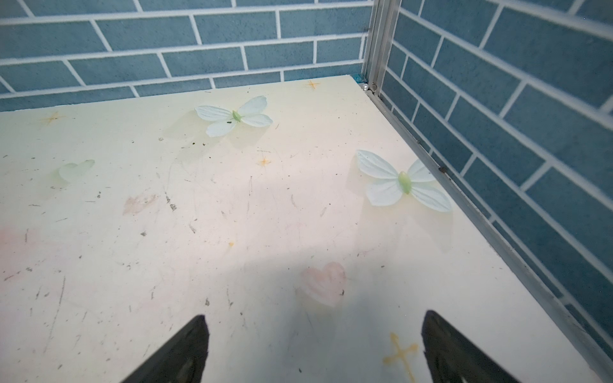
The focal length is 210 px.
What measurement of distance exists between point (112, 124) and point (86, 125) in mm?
33

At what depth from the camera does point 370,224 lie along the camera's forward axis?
0.673ft

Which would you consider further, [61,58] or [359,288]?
[61,58]

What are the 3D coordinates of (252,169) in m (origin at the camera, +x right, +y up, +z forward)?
(-0.066, 0.030, 0.247)

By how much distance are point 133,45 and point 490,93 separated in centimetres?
47.2

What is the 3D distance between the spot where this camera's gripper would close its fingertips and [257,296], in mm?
82

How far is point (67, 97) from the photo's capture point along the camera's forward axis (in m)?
0.34

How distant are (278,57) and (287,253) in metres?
0.33

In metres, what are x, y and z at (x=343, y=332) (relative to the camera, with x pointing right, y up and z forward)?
(0.023, -0.088, 0.150)

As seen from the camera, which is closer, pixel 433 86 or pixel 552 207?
pixel 552 207

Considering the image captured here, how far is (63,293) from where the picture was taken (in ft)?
0.53

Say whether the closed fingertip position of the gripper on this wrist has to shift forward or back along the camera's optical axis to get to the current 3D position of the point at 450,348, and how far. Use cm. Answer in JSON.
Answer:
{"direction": "back", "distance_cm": 2.4}

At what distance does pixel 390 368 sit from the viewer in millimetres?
138

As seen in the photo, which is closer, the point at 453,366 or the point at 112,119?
the point at 453,366

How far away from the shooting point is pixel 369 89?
1.430ft

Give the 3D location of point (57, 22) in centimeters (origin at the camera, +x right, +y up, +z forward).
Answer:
(-32.7, 21.2, 27.9)

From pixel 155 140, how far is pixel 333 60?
1.059 ft

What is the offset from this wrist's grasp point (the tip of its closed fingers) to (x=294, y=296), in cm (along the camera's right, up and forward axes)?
(-1.1, -2.0, 7.0)

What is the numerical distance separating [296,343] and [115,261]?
16.2 centimetres

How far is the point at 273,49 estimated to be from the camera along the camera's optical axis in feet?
1.19

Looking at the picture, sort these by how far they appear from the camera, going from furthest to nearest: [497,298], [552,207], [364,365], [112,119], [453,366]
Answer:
[112,119] → [552,207] → [497,298] → [364,365] → [453,366]

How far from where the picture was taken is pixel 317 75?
0.41m

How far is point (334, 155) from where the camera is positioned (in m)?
0.26

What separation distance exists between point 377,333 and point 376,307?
0.02 m

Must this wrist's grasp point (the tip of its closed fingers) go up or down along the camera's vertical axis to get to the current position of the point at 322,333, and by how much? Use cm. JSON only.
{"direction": "down", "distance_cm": 3.8}

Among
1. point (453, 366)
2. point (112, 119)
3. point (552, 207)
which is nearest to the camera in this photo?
point (453, 366)

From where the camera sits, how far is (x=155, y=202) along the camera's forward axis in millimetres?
216
